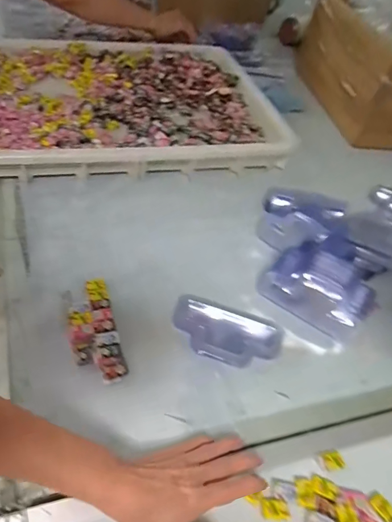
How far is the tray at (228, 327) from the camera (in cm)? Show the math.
Endpoints: (172, 318), (280, 353)
True span ≈ 14.8 cm
Span in the image = √((280 - 172)² + (353 - 318)²) = 114 px
Focal length ≈ 380 px
Depth = focal length × true span / span in the image = 380 × 14.8 / 114 = 49.3 cm
